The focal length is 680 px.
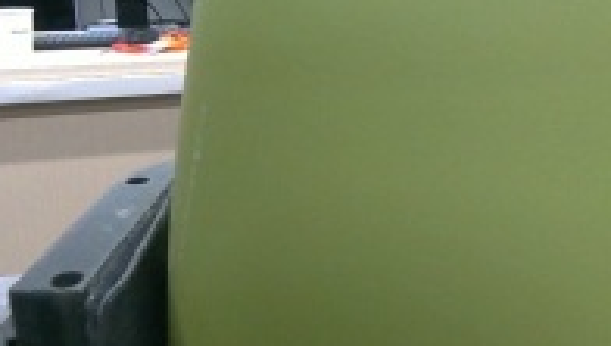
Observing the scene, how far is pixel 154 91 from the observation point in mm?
1340

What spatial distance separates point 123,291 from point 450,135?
1.54 inches

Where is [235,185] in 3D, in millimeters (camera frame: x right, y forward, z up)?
(-7, 68, -1)

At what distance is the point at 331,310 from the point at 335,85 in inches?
0.85

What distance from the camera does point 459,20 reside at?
63mm

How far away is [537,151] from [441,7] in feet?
0.05

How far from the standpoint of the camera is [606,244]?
2.44 inches

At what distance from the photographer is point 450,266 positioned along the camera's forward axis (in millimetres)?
63

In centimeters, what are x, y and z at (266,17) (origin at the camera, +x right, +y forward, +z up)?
(-0.4, 6.6, 1.5)

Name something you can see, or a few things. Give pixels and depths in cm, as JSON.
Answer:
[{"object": "green wall", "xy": [447, 166], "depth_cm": 6.3}]

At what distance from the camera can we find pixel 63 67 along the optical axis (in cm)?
131.7

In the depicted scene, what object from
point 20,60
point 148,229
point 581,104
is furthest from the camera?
point 20,60

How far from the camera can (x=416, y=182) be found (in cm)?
6.3

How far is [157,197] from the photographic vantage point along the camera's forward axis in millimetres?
92

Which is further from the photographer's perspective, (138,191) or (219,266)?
(138,191)

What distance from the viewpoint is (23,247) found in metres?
1.39

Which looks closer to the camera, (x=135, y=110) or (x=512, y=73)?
(x=512, y=73)
